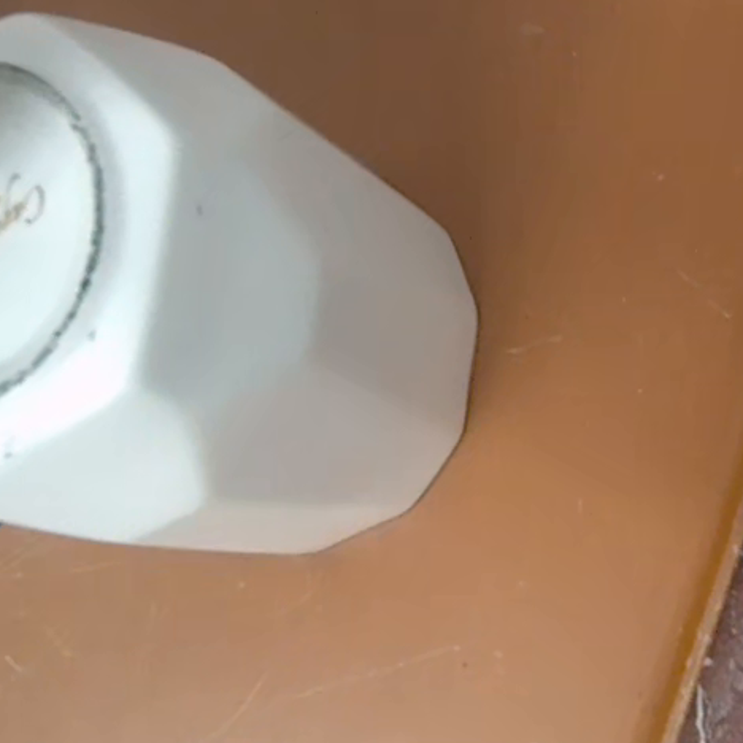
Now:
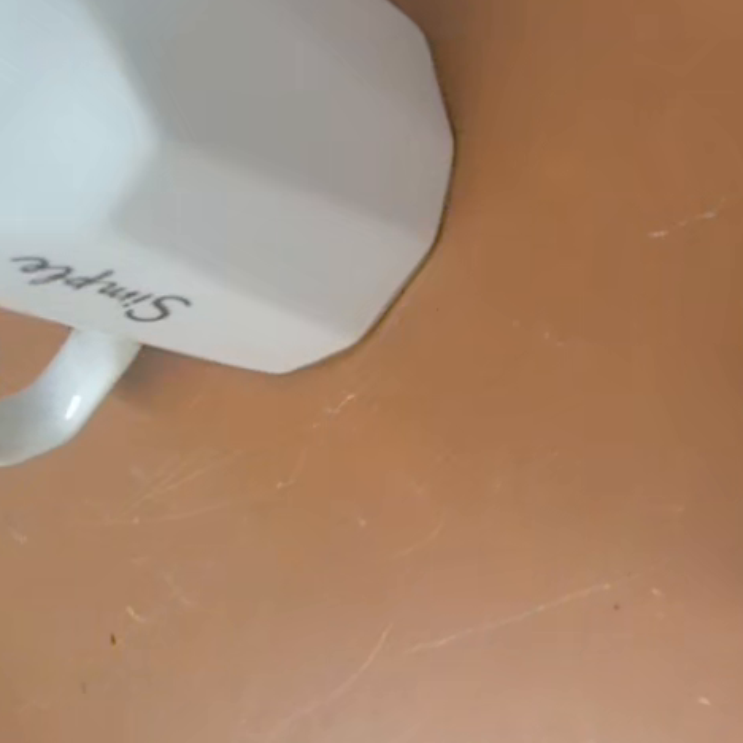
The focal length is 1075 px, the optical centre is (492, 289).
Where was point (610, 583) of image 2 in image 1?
[460, 645]
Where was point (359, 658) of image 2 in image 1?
[232, 706]
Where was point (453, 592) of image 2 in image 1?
[321, 650]
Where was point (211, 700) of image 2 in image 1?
out of view
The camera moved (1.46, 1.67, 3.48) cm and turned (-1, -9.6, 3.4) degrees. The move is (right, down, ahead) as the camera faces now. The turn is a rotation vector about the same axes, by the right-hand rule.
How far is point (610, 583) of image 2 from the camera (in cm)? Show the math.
Same point in image 1: (460, 645)
Lens distortion: small, but non-square pixels can throw off triangulation
Depth by eye ≈ 19.5 cm
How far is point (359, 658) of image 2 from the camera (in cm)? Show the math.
Same point in image 1: (232, 706)
Lens distortion: small, but non-square pixels can throw off triangulation
Depth by eye ≈ 21.4 cm
